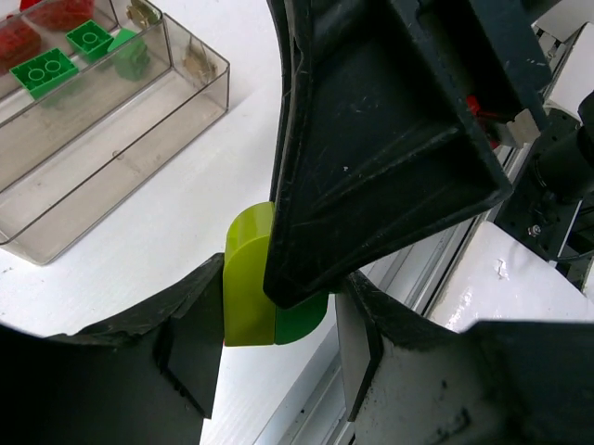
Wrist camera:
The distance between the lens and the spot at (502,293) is 0.351 meters.
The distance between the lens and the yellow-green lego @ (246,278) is 0.128 meters.
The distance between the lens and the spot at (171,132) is 0.315 meters.
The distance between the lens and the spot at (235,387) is 0.287 meters.
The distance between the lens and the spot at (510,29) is 0.087 meters.
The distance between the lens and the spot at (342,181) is 0.106 meters.
